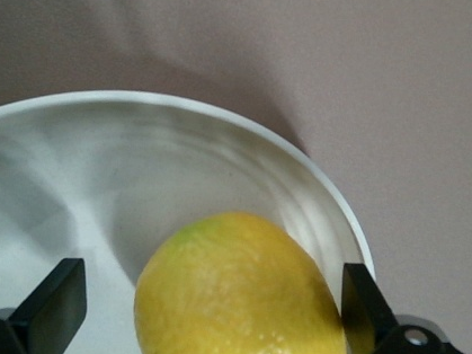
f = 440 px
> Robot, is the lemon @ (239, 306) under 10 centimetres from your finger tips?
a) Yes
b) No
a
